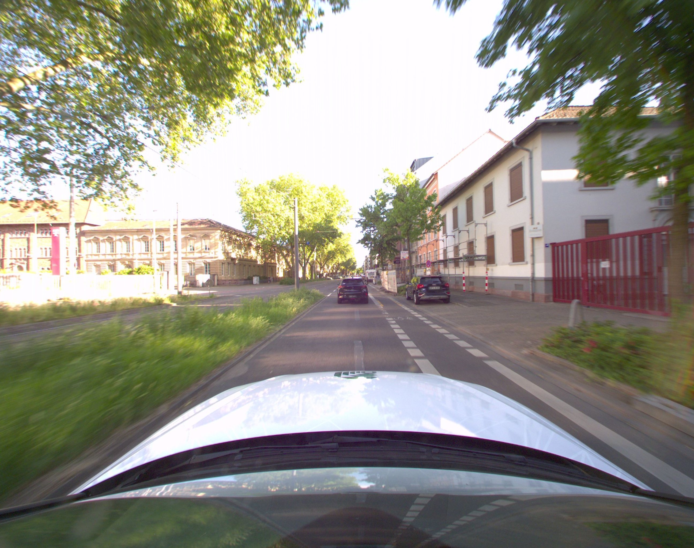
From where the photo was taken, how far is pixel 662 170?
337 centimetres

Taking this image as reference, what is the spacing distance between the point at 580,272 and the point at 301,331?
11.0 metres

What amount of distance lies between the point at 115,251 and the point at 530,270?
6026 centimetres

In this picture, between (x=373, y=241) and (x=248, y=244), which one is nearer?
(x=373, y=241)

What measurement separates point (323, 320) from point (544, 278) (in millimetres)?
10144

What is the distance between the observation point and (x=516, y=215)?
540 inches

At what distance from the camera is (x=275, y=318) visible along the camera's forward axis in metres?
8.11

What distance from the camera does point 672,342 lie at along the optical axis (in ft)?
11.2

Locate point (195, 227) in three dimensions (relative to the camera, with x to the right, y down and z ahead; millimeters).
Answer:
(-26931, -7660, 44752)

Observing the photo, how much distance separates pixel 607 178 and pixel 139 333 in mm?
8853

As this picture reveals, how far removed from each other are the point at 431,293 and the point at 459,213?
11236mm

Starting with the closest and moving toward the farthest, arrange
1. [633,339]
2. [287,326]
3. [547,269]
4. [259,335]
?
[633,339] → [259,335] → [287,326] → [547,269]

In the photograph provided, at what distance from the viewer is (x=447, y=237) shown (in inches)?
955

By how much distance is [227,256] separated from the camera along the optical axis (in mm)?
47566

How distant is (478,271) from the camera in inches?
716

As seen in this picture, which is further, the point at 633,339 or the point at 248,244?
the point at 248,244

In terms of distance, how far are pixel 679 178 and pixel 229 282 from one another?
2083 inches

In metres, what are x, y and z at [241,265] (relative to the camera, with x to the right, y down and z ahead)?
(-23.19, -1.52, 54.45)

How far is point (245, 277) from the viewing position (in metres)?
56.6

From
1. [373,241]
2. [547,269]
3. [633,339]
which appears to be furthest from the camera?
[373,241]

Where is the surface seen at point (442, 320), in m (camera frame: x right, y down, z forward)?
(3.10, 1.63, 8.90)

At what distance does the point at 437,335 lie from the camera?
22.0 feet
